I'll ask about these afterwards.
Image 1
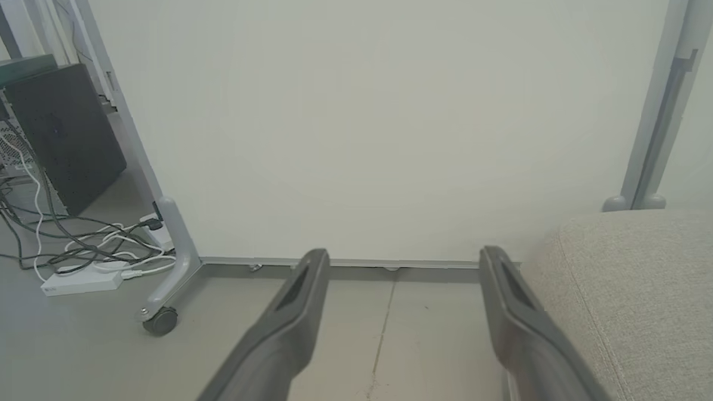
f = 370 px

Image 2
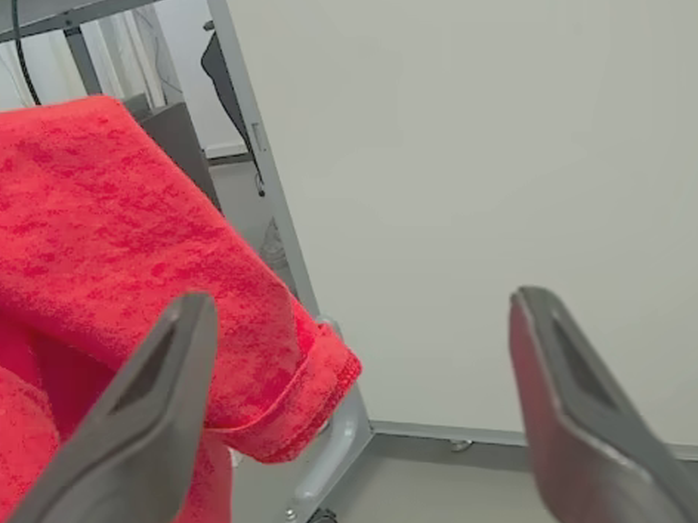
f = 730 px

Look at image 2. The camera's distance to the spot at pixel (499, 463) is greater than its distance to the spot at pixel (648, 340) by 0.234m.
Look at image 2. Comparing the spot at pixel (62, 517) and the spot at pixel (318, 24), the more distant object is the spot at pixel (318, 24).
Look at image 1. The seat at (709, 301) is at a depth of 0.268m.
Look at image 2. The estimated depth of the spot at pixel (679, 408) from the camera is 0.770m.
